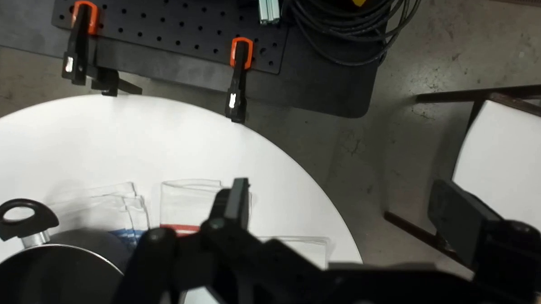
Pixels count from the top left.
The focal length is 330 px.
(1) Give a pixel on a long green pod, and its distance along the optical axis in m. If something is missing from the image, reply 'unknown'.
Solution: unknown
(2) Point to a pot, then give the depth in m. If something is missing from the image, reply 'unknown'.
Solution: x=53, y=278, 0.58 m
